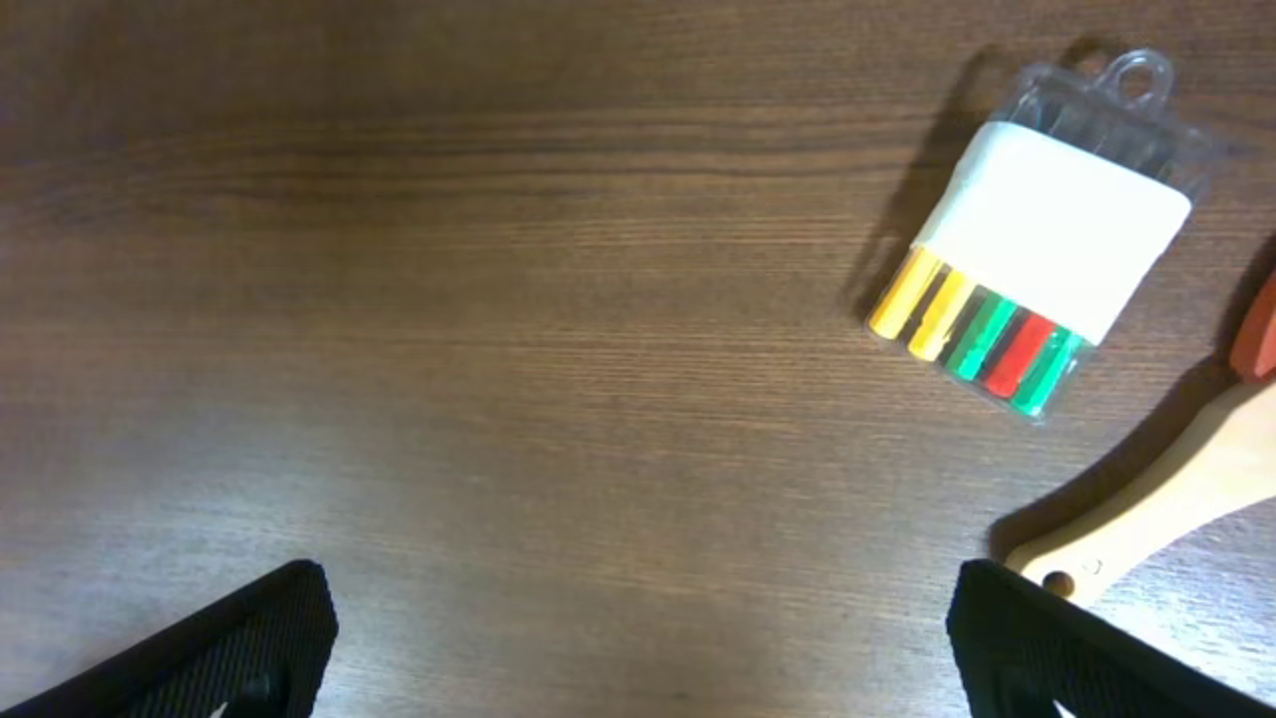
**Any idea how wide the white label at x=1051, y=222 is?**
7 cm

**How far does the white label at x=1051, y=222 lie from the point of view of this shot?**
22 cm

